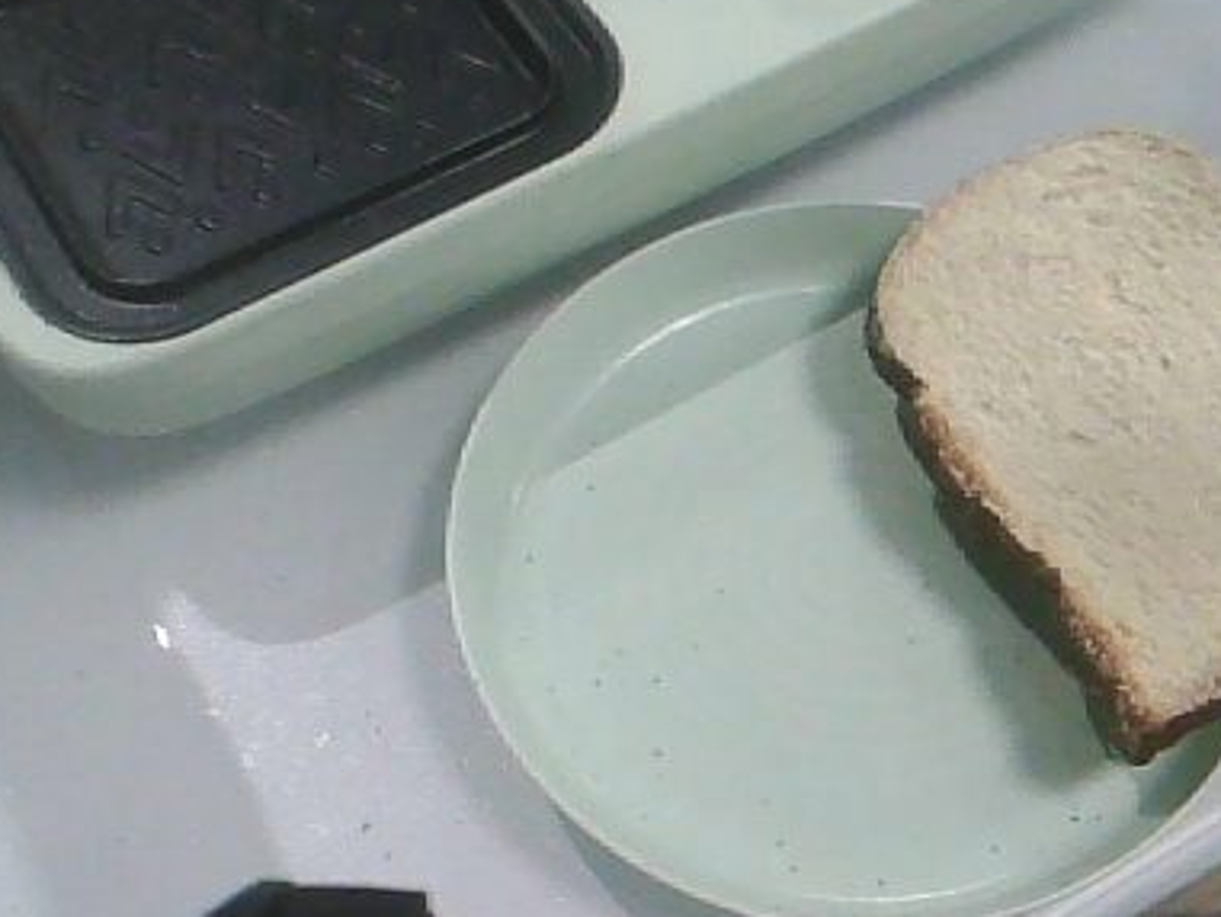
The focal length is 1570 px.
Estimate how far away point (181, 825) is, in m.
0.337
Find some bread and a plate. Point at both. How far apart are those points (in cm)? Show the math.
Bread: at (1174, 440), depth ≈ 34.5 cm
Plate: at (732, 642), depth ≈ 35.4 cm
Gap across the image ≈ 10.7 cm
Depth gap = 35.4 - 34.5 = 0.9 cm
Total distance = √(gap across the image² + depth gap²) = √(10.7² + 0.9²) = 10.7 cm
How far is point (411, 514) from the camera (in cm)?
37.0
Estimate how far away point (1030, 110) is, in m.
0.432
